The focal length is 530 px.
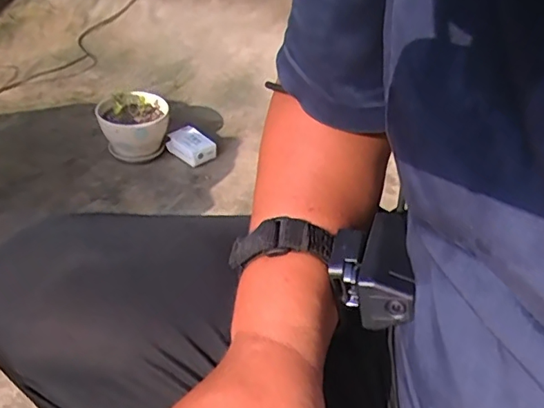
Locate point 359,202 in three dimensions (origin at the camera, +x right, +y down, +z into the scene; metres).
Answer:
(0.055, -0.001, 0.336)

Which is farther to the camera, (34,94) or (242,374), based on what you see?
(34,94)

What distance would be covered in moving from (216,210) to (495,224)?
984mm

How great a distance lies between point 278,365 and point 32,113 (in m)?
1.286

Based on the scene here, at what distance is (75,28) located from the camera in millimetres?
1543

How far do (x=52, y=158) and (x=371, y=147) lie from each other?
1.006m

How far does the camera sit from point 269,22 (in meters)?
1.607

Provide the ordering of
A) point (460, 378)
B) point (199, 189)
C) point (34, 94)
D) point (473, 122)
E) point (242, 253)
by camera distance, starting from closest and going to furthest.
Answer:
point (473, 122) → point (460, 378) → point (242, 253) → point (199, 189) → point (34, 94)

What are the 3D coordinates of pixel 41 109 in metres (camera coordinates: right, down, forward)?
(-0.589, -0.243, 1.359)

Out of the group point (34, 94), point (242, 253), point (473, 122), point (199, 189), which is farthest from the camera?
point (34, 94)

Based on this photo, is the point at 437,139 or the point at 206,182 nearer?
the point at 437,139

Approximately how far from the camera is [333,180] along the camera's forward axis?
0.325m

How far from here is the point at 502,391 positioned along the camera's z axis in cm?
21.8

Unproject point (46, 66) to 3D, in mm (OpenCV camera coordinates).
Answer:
(-626, -383, 1476)

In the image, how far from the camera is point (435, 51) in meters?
0.209

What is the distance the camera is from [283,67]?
0.361 m

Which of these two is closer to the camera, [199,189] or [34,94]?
[199,189]

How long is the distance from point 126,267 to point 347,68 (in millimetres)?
188

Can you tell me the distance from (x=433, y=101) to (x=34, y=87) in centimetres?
144.7

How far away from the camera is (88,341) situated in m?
0.327

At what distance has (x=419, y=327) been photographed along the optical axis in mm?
263

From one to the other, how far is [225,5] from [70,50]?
19.21 inches

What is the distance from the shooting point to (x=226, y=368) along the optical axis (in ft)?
0.830
